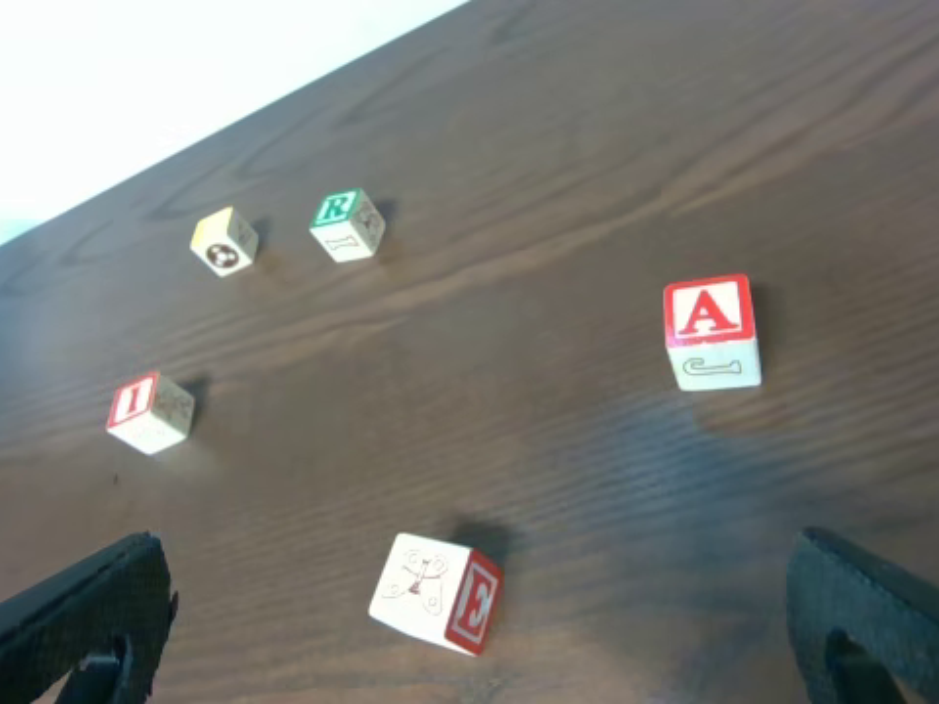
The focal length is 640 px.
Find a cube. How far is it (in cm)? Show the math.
Position in the image: (437, 597)
Opposite edges: (384, 573), (492, 609)
Apparent size = sqrt((492 - 384)**2 + (609 - 573)**2) = 114 px
True size ~ 3.9 cm
Depth = focal length * true size / apparent size = 640 * 3.9 / 114 = 21.9 cm
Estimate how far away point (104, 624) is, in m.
0.080
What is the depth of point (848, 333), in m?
0.230
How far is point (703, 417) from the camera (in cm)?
23.5
